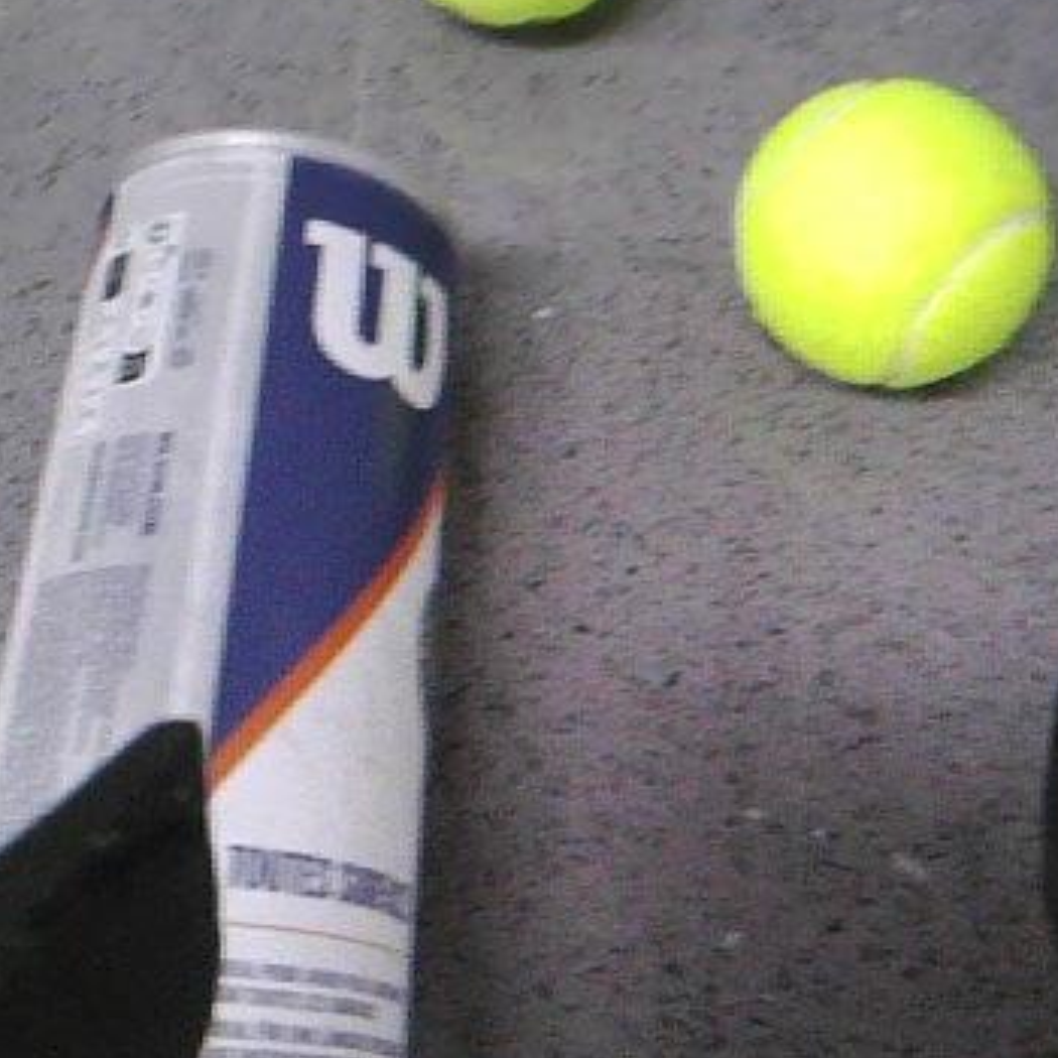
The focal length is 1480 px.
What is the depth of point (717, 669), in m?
0.314
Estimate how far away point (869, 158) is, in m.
0.301
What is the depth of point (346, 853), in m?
0.239
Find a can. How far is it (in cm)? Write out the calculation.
Location: (240, 506)
Endpoints: (9, 633), (422, 660)
Size in the image = sqrt((422 - 9)^2 + (660 - 633)^2) = 414 px
Physical size: about 7.0 cm
Distance from the camera = focal length * physical size / size in the image = 1480 * 7.0 / 414 = 25.0 cm
